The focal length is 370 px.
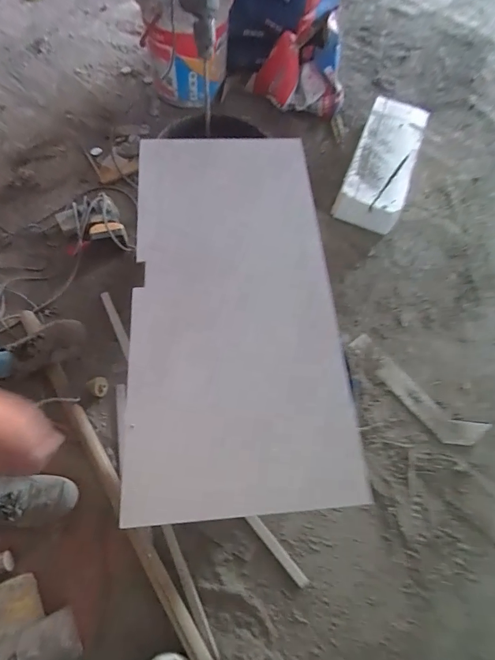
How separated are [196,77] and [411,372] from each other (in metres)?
1.218

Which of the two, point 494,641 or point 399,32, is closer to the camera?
point 494,641

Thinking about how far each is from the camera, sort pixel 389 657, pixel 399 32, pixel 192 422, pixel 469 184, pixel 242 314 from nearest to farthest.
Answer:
pixel 192 422 → pixel 242 314 → pixel 389 657 → pixel 469 184 → pixel 399 32

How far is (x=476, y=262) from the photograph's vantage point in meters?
1.198

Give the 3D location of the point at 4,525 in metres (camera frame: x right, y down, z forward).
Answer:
(-0.538, 0.432, 0.815)

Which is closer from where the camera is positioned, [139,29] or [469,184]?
[469,184]

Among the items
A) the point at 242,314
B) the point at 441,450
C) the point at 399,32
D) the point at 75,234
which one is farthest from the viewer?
the point at 399,32

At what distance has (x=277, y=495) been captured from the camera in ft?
1.816

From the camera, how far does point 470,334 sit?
108.9 centimetres

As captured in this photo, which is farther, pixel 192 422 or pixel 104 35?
pixel 104 35

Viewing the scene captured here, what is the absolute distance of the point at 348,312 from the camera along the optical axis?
1.101 metres

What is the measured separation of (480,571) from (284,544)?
45.3 centimetres

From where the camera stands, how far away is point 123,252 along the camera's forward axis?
3.586 feet

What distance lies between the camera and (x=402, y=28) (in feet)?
5.355

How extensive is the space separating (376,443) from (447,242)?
72.2cm

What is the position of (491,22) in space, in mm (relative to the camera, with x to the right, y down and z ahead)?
(1211, -1526, 1826)

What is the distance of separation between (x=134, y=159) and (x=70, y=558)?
116.0cm

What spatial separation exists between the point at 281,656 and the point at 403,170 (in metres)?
1.329

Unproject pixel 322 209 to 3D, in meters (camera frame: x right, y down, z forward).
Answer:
(0.249, -0.398, 1.219)

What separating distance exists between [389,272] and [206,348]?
0.755 metres

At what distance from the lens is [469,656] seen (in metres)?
0.780

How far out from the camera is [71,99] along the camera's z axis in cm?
140.1

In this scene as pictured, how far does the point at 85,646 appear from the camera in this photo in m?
0.749
